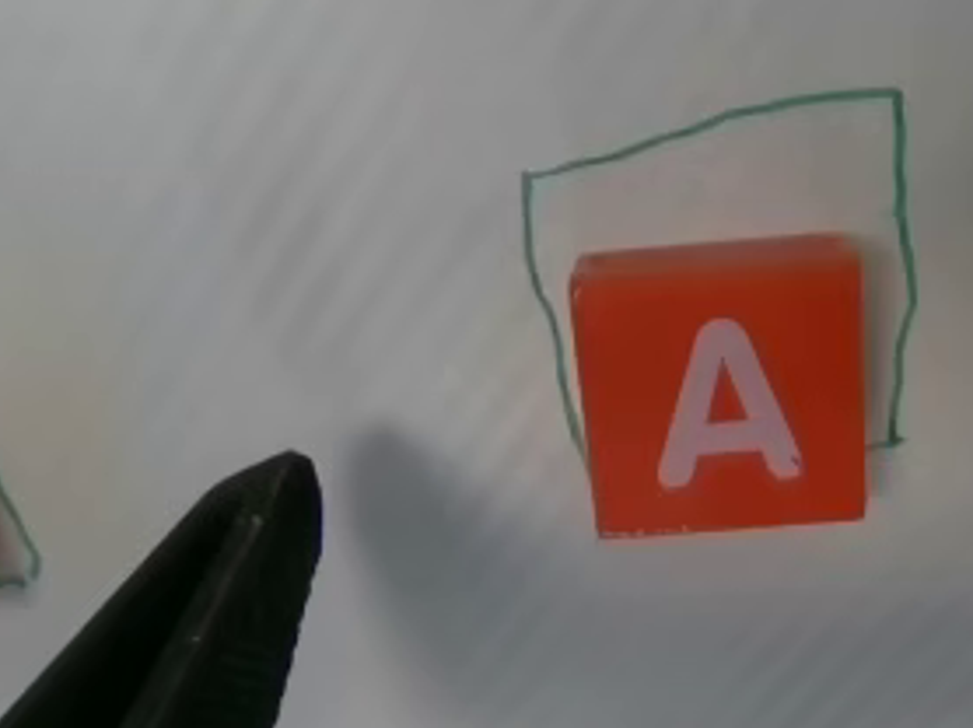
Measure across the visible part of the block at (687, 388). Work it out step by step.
Actual span ~ 2.9 cm
Opposite edges: (584, 397), (863, 375)
Span in pixels = sqrt((863 - 584)**2 + (397 - 375)**2) = 280 px
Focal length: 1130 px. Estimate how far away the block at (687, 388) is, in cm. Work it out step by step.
Depth = focal length * actual span / span in pixels = 1130 * 2.9 / 280 = 11.7 cm
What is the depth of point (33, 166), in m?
0.124
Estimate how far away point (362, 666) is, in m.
0.148
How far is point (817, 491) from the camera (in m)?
0.123
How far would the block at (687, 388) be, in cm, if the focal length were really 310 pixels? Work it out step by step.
Depth = focal length * actual span / span in pixels = 310 * 2.9 / 280 = 3.2 cm
